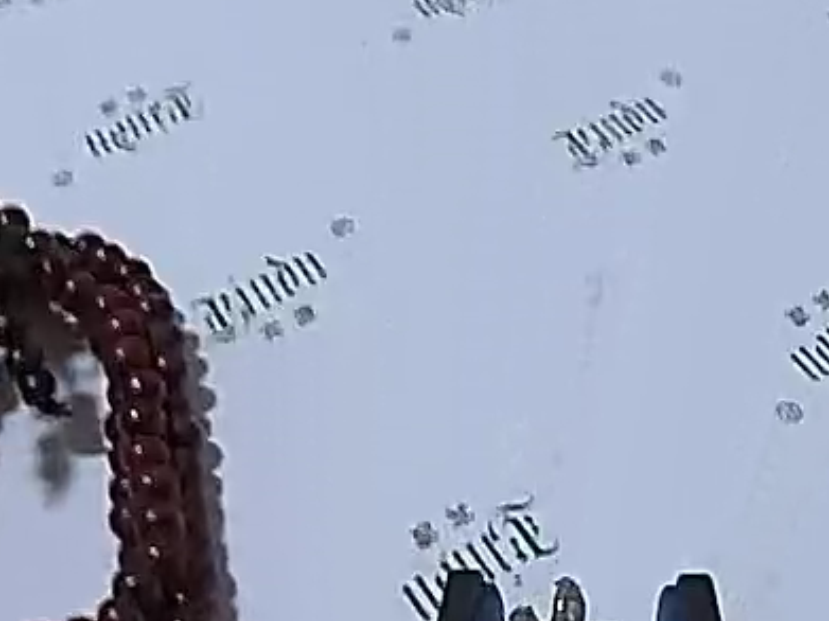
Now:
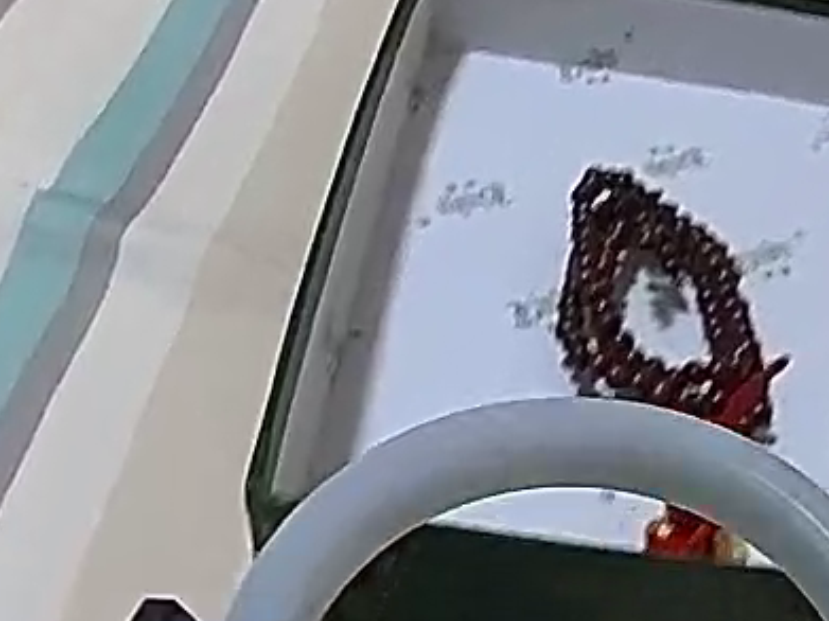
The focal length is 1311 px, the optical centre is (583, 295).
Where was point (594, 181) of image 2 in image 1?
out of view
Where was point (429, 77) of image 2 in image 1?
out of view
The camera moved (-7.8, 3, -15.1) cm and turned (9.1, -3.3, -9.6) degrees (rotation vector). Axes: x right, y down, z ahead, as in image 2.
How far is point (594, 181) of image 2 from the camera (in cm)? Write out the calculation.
Match in image 1: out of view, so can't triangulate
Depth by eye ≈ 30.5 cm
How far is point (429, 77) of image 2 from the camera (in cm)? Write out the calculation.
Match in image 1: out of view, so can't triangulate
Depth by eye ≈ 36.2 cm
